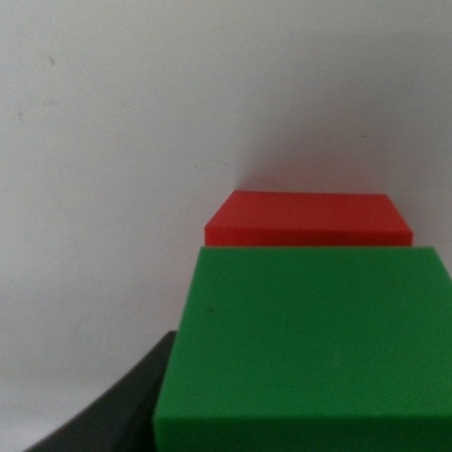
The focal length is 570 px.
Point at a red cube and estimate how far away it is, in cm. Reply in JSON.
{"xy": [308, 219], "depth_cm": 14.1}
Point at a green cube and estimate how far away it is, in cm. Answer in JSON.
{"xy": [338, 345], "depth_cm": 8.8}
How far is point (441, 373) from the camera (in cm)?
8.4
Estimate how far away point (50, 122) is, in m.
0.177
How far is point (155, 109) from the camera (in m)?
0.174
